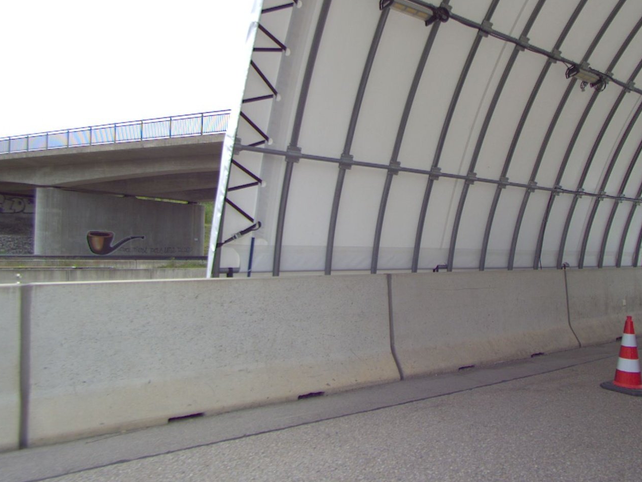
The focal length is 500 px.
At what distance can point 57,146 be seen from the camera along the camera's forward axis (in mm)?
35501

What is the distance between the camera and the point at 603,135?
321 inches

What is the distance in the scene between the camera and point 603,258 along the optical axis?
376 inches

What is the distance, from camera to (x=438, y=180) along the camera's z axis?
265 inches

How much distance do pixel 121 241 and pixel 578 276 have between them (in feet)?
131

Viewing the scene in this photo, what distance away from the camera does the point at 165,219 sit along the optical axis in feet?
144

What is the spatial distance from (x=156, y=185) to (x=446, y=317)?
123 ft

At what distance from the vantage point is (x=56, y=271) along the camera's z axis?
2223cm

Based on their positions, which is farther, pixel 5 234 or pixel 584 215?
pixel 5 234

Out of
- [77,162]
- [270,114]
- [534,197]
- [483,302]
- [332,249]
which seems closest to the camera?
[270,114]

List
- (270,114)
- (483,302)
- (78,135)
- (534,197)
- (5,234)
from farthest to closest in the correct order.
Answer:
(5,234), (78,135), (534,197), (483,302), (270,114)

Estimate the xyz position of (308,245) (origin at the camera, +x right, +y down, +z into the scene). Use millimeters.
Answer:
(-146, 53, 5927)

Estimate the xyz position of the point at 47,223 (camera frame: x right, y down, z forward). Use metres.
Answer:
(-20.62, -1.24, 39.04)

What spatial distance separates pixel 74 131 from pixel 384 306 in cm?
3427

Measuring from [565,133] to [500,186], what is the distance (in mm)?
1472

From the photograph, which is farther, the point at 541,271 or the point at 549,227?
the point at 549,227

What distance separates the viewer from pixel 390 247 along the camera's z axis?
663cm

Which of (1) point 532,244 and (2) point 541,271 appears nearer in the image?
(2) point 541,271

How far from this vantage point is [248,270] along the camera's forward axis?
5.54 metres

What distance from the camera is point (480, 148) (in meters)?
6.83

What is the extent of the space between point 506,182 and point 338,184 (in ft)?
9.65

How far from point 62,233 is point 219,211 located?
1551 inches

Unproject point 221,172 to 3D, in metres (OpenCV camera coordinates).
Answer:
(-0.97, -0.65, 4.95)
